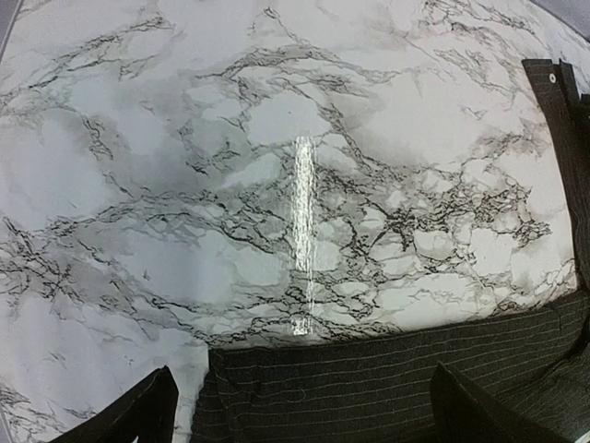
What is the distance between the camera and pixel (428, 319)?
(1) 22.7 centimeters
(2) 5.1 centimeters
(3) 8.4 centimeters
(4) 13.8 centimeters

(1) 22.7 centimeters

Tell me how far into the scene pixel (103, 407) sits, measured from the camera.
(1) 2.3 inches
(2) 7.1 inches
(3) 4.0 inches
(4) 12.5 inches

(2) 7.1 inches

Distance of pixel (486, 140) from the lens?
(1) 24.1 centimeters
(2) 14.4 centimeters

(1) 24.1 centimeters

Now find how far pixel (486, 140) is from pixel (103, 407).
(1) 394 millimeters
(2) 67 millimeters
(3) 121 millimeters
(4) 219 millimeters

(1) 394 millimeters

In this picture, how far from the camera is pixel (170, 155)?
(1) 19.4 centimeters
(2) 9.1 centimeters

(1) 19.4 centimeters

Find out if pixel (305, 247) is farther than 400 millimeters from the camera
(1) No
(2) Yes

(1) No

